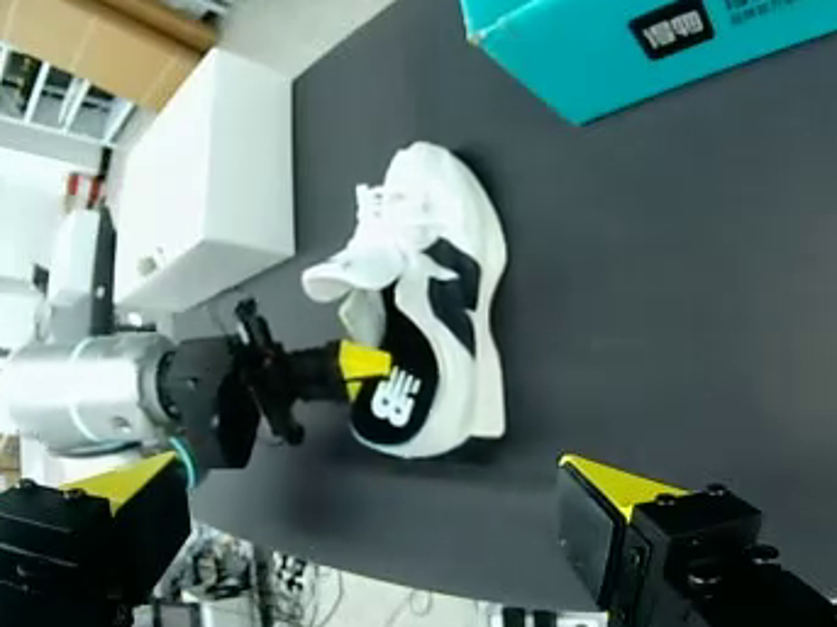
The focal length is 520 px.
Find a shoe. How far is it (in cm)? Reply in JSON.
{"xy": [411, 281], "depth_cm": 40.8}
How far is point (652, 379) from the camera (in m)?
0.342
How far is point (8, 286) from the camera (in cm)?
326.2
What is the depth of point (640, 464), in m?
0.337
